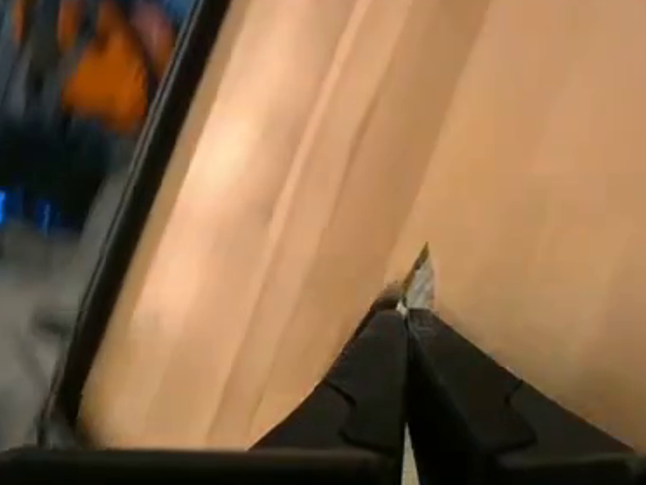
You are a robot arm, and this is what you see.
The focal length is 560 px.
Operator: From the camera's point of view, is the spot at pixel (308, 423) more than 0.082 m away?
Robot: nope
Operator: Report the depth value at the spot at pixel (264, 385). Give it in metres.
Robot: 0.29
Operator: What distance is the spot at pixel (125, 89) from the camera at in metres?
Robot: 2.62
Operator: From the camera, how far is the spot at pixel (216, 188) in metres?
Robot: 0.37
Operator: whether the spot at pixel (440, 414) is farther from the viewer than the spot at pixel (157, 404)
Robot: nope
